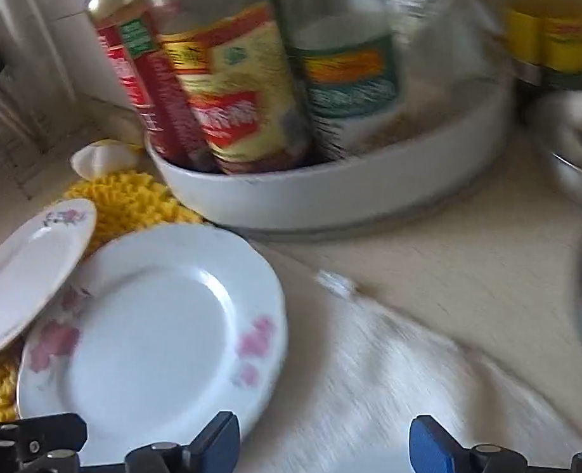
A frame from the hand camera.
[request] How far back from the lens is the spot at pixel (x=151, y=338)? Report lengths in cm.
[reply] 26.5 cm
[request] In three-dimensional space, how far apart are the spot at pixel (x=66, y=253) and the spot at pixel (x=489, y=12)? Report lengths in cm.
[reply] 40.1 cm
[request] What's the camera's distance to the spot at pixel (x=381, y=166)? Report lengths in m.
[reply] 0.263 m
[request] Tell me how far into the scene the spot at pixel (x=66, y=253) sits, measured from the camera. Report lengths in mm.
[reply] 353 mm
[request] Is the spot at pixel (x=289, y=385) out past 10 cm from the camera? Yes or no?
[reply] Yes
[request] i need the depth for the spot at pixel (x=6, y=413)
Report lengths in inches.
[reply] 9.9 in
